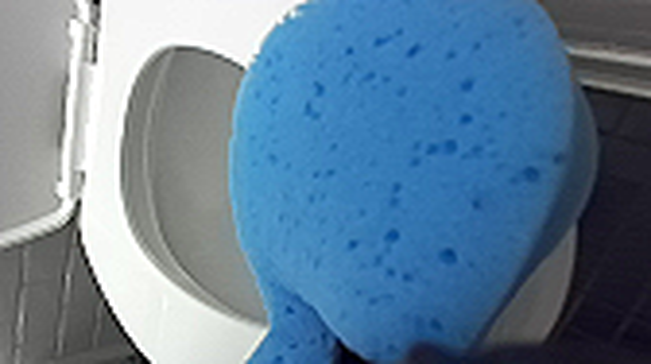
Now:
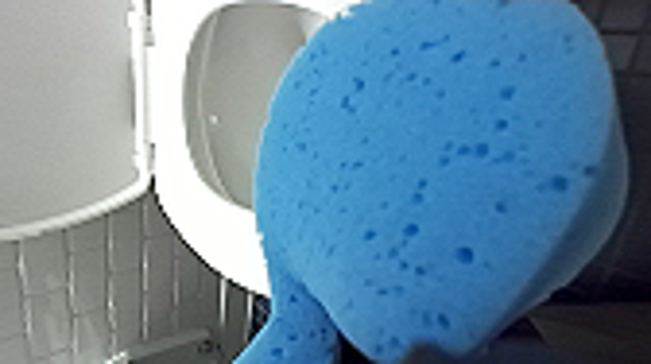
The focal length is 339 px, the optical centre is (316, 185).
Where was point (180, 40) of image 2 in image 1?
[127, 66]
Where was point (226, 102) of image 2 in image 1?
[178, 135]
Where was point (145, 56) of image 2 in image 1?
[84, 72]
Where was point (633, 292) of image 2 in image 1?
out of view
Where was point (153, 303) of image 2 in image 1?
[75, 317]
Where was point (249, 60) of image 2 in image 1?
[210, 94]
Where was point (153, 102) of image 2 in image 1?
[88, 126]
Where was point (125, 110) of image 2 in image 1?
[54, 129]
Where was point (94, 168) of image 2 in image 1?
[5, 192]
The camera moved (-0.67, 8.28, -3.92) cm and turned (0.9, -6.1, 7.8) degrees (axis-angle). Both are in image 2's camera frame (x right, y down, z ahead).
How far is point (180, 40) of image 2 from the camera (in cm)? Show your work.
Same point in image 1: (127, 66)
Lens distortion: small
With the camera's turn undone = (127, 66) rotated by (-0.9, 6.1, -7.8) degrees = (160, 101)
Disparity in y = 101 - 40 = 61 px
Pixels from centre = 101 - 185 = -84 px
Depth = (focal length * move down - pixels from centre * move ahead) / disparity = (339 * 8.28 - (-84) * (-3.92)) / 61 = (2806.92 - 329.28) / 61 = 2477.64 / 61 = 40.6 cm
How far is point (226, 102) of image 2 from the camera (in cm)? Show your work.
Same point in image 1: (178, 135)
Lens distortion: small
With the camera's turn undone = (178, 135) rotated by (-0.9, 6.1, -7.8) degrees = (214, 158)
Disparity in y = 158 - 102 = 56 px
Pixels from centre = 158 - 185 = -27 px
Depth = (focal length * move down - pixels from centre * move ahead) / disparity = (339 * 8.28 - (-27) * (-3.92)) / 56 = (2806.92 - 105.84) / 56 = 2701.08 / 56 = 48.2 cm
